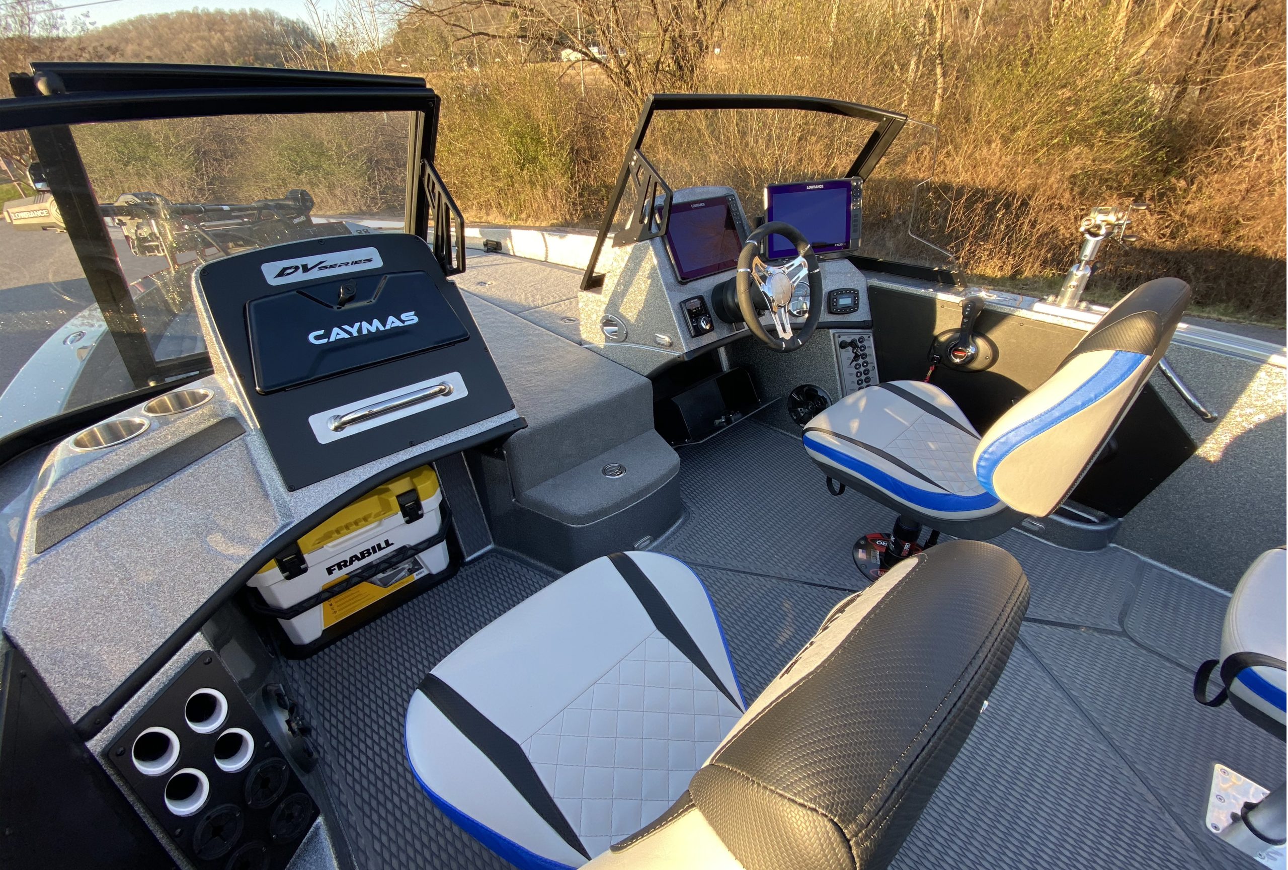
Measured along its longest side, the yellow and white cooler is about 368 millimetres.
The physical width of the boat dashboard console at pixel (349, 349) comes out to 569 millimetres.
The photo places the yellow and white cooler at a depth of 1159 millimetres.
The depth of the boat dashboard console at pixel (349, 349) is 1085 millimetres.
